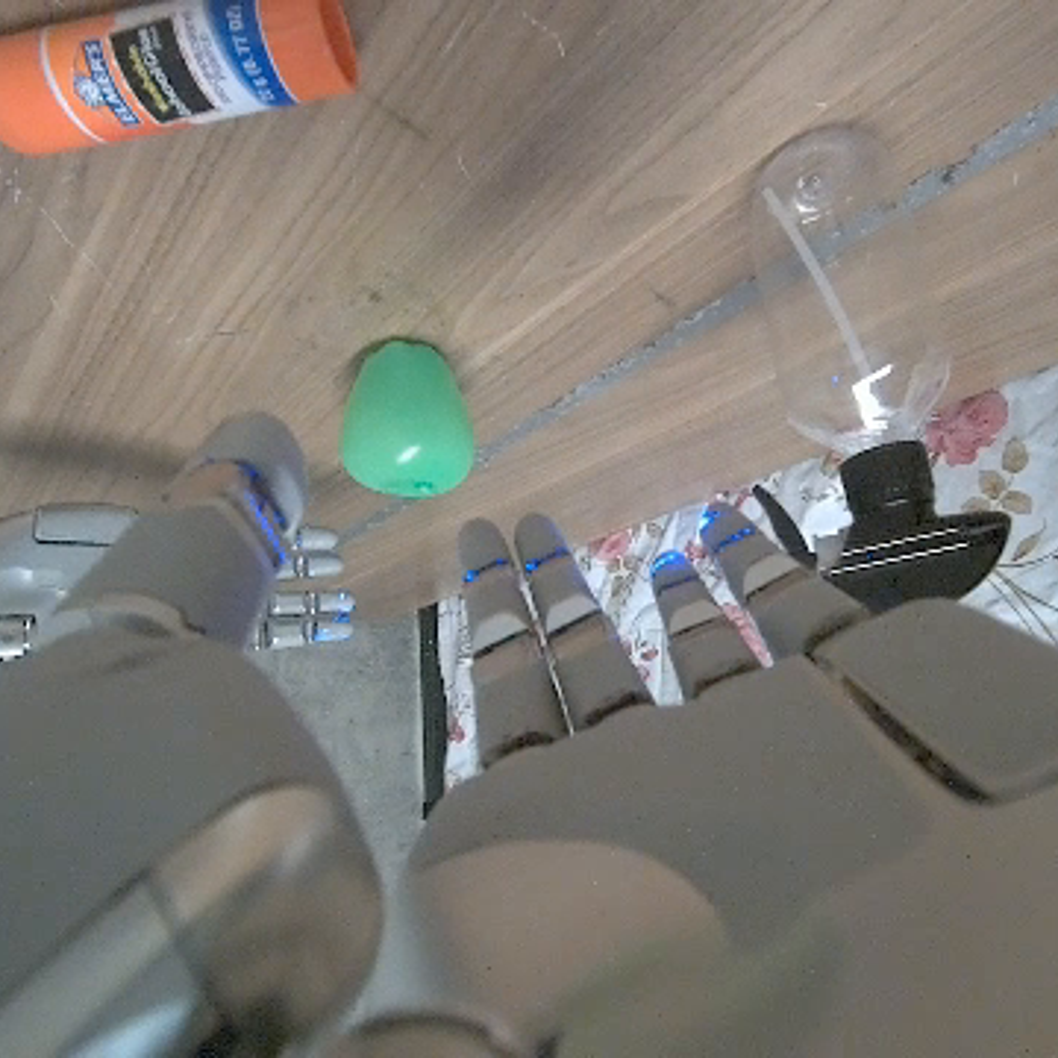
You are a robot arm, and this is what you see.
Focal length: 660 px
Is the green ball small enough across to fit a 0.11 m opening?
yes
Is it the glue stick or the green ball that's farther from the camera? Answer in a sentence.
The green ball is further away.
